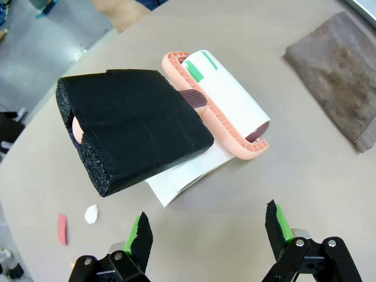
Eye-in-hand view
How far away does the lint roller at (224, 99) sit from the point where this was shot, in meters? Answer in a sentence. The z-distance from the camera to the lint roller at (224, 99) is 0.184 meters.
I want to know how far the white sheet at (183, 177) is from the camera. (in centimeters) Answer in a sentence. The estimated depth of the white sheet at (183, 177) from the camera is 15.2 centimeters.
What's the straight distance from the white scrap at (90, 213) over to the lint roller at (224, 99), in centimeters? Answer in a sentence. As the crow flies, the white scrap at (90, 213) to the lint roller at (224, 99) is 22.0 centimeters.
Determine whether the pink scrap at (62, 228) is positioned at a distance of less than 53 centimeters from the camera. yes
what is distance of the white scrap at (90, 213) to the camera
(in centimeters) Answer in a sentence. The estimated depth of the white scrap at (90, 213) from the camera is 25.5 centimeters.
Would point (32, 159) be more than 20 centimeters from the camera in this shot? yes
